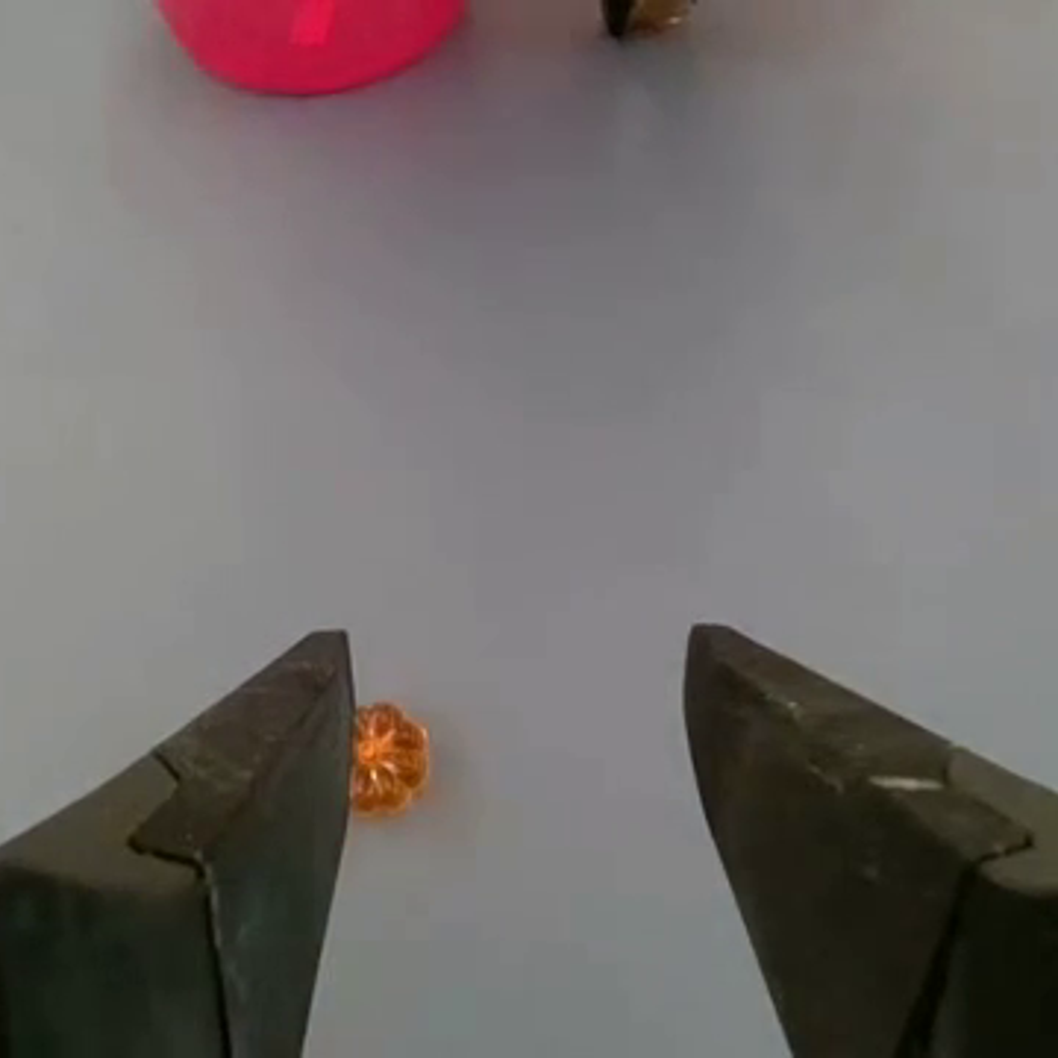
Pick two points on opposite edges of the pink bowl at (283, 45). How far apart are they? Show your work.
True size: about 7.4 cm
Edges: (186, 47), (430, 47)
Size in pixels = 430 - 186 = 244 px
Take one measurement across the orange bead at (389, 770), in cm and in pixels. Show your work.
True size: about 2.2 cm
Edges: (389, 703), (389, 812)
Size in pixels = 812 - 703 = 109 px
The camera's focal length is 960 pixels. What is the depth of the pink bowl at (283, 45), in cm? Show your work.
Distance from the camera = focal length * true size / size in pixels = 960 * 7.4 / 244 = 29.1 cm
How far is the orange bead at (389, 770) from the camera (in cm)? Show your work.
Distance from the camera = focal length * true size / size in pixels = 960 * 2.2 / 109 = 19.4 cm
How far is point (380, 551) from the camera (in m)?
0.228
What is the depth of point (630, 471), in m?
0.232
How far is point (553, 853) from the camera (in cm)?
19.5
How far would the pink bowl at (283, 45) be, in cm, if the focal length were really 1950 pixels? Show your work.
Distance from the camera = focal length * true size / size in pixels = 1950 * 7.4 / 244 = 59.1 cm
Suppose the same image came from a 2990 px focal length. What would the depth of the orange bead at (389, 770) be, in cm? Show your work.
Distance from the camera = focal length * true size / size in pixels = 2990 * 2.2 / 109 = 60.3 cm
